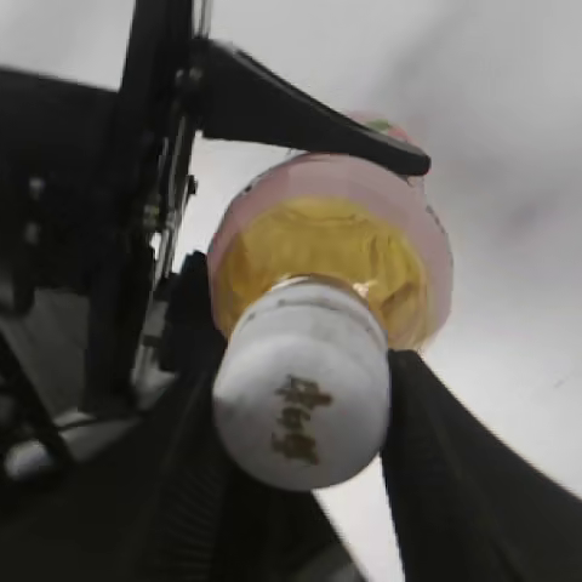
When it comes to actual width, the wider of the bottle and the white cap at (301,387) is the bottle.
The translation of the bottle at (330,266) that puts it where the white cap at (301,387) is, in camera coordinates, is 0.6 centimetres to the left, 2.0 centimetres down and 3.7 centimetres back.
